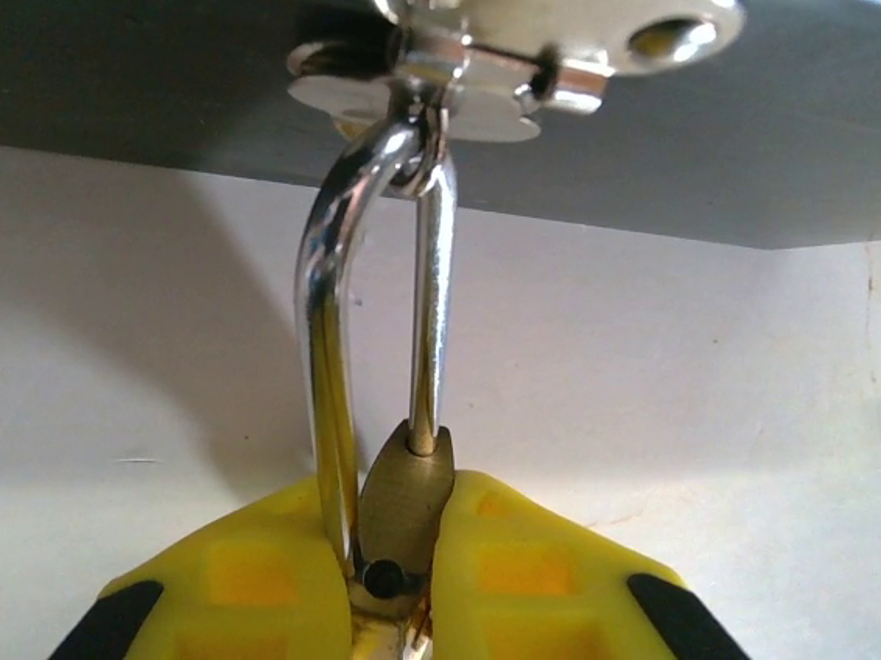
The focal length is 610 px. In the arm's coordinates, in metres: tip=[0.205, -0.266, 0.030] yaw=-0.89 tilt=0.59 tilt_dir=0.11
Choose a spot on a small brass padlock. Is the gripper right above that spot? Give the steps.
Small brass padlock: at (411, 492)
Spot straight below the gripper: (393, 513)
Offset right in the image ≈ -0.001 m
Offset up in the image ≈ 0.006 m
Image right, in the arm's axes = (cos(yaw), sin(yaw)) = (cos(-0.89), sin(-0.89)) = (0.629, -0.777)
Image up, in the arm's axes = (-sin(yaw), cos(yaw)) = (0.777, 0.629)
Move = offset right * image right + offset up * image up = -0.001 * (0.629, -0.777) + 0.006 * (0.777, 0.629) = (0.004, 0.005) m
Target = tip + move = (0.205, -0.266) + (0.004, 0.005) = (0.209, -0.261) m
Length of the move = sqrt(0.004^2 + 0.005^2) = 0.006 m
Lined up (within 0.02 m)? 0.006 < 0.02, so yes
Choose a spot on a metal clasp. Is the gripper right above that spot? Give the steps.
Metal clasp: at (537, 0)
Spot straight below the gripper: (393, 513)
Offset right in the image ≈ -0.005 m (measured in the arm's xy plane; from this camera angle, the point appears right of the landing spot)
Offset up in the image ≈ 0.054 m
Image right, in the arm's axes = (cos(yaw), sin(yaw)) = (cos(-0.89), sin(-0.89)) = (0.629, -0.777)
Image up, in the arm's axes = (-sin(yaw), cos(yaw)) = (0.777, 0.629)
Move = offset right * image right + offset up * image up = -0.005 * (0.629, -0.777) + 0.054 * (0.777, 0.629) = (0.039, 0.038) m
Target = tip + move = (0.205, -0.266) + (0.039, 0.038) = (0.244, -0.228) m
Length of the move = sqrt(0.039^2 + 0.038^2) = 0.054 m
Lined up (within 0.02 m)? 0.054 >= 0.02, so no
